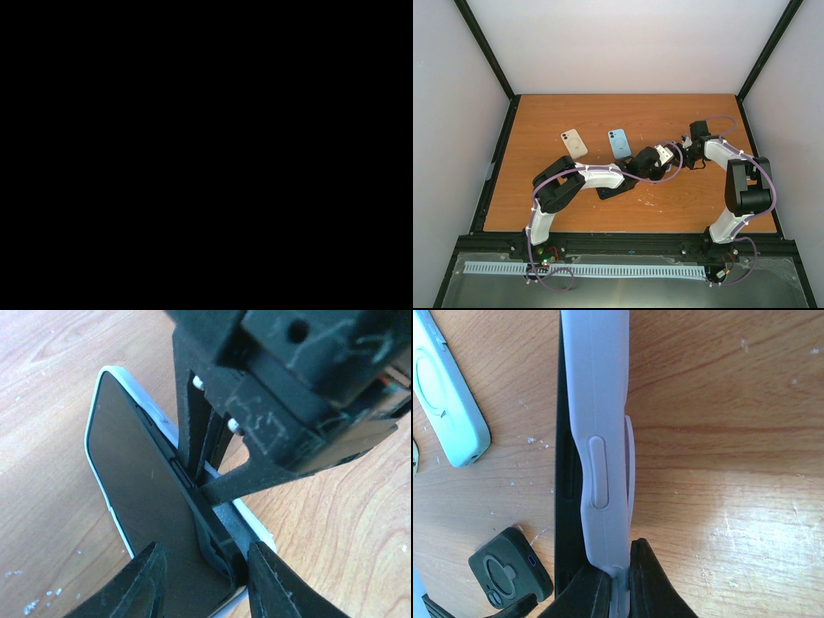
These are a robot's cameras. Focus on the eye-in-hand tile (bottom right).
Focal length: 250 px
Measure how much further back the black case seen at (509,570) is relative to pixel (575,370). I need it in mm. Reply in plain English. 196 mm.
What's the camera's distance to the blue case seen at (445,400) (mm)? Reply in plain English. 213 mm, roughly.
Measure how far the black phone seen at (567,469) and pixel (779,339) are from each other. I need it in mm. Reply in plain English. roughly 84 mm
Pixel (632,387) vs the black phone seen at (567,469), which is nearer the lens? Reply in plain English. The black phone seen at (567,469) is nearer.
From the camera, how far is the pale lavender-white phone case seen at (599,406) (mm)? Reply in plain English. Somewhere near 53 mm.
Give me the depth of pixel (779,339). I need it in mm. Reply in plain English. Its depth is about 85 mm.
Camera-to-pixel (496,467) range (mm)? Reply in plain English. Roughly 223 mm.
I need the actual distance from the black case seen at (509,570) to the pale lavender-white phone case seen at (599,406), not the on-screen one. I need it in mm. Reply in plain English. About 250 mm apart.
